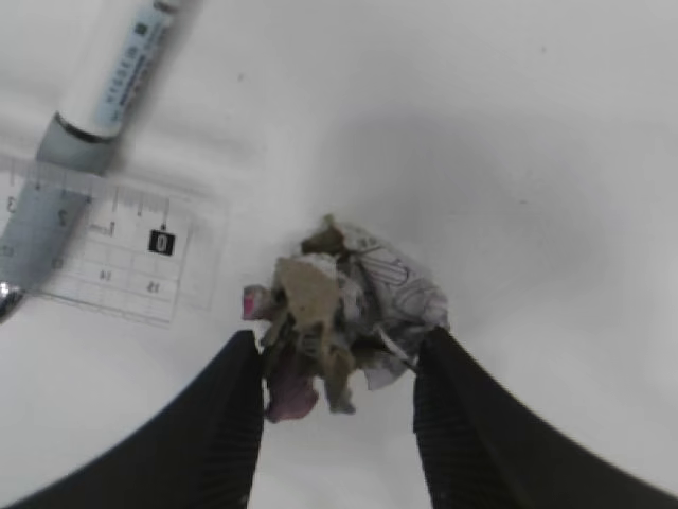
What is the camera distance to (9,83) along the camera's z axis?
0.109 metres

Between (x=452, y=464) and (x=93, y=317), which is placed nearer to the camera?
(x=452, y=464)

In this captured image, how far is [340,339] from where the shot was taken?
0.342 feet

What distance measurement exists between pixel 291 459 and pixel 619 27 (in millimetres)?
132

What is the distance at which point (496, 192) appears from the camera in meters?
0.115

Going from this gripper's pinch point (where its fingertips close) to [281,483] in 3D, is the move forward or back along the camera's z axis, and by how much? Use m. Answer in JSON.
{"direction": "forward", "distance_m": 0.029}

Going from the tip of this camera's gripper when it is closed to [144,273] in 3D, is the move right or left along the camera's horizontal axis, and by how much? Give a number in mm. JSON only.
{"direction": "left", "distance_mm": 40}

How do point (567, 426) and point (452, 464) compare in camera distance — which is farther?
point (567, 426)

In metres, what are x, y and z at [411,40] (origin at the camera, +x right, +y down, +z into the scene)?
(0.014, -0.038, 0.104)

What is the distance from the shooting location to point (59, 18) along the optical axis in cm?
10.4

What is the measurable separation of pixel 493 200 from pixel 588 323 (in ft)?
0.134

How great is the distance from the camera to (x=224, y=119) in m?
0.110

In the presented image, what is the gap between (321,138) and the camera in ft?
0.366

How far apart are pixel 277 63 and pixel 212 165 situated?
26 millimetres

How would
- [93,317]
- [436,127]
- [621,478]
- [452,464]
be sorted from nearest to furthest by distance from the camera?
[621,478] < [452,464] < [436,127] < [93,317]

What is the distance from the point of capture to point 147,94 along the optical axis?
10.9 centimetres

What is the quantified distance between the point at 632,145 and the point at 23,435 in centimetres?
17.1

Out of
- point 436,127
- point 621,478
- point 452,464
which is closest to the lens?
point 621,478

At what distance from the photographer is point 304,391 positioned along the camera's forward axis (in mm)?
111

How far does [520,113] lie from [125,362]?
0.369 feet

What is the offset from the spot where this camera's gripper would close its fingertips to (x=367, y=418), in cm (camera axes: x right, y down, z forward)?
(0.8, 2.4, 1.9)

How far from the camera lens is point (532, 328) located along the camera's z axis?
0.128 metres

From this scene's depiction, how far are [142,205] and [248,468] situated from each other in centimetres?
5.6

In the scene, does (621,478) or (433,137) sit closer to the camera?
(621,478)

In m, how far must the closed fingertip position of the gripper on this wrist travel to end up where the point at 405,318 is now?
0.019

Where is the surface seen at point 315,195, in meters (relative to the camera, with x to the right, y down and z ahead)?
(-0.006, -0.009, 0.116)

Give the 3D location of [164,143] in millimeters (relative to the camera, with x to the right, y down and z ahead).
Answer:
(-38, -20, 113)
